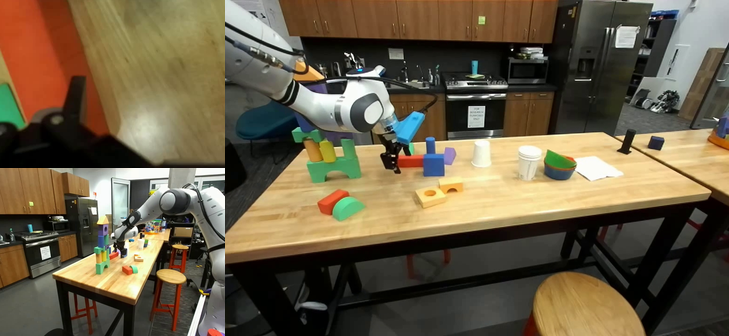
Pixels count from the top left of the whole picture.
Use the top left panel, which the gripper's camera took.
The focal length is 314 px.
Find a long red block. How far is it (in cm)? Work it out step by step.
Pixel: (25, 28)
Edge pixels: (2, 54), (76, 27)
Size in pixels = √((76 − 2)² + (54 − 27)²) = 79 px
Actual size ≈ 5.1 cm
Distance = focal length × actual size ÷ size in pixels = 314 × 5.1 ÷ 79 = 20.3 cm
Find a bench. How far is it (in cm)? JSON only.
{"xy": [218, 28], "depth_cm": 19.3}
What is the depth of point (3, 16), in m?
0.190
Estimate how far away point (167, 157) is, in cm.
22.5
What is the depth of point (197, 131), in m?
0.214
